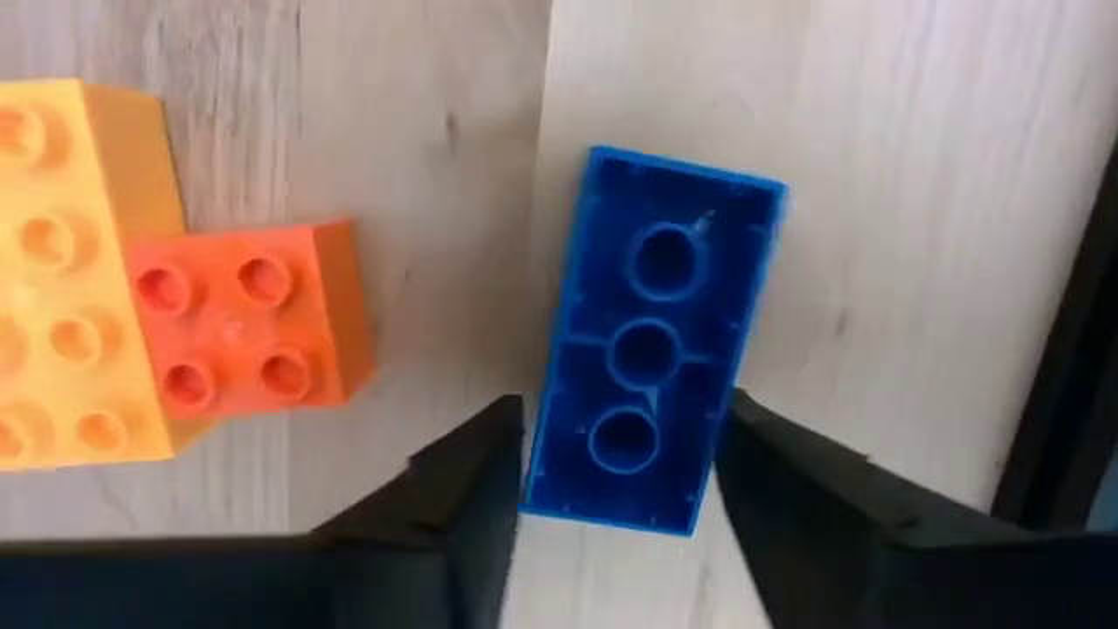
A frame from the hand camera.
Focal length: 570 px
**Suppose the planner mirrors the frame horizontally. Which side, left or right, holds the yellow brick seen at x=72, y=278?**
right

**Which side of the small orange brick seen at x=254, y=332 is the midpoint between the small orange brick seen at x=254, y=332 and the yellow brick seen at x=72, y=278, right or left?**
left

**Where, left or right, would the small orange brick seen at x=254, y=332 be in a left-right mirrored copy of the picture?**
right

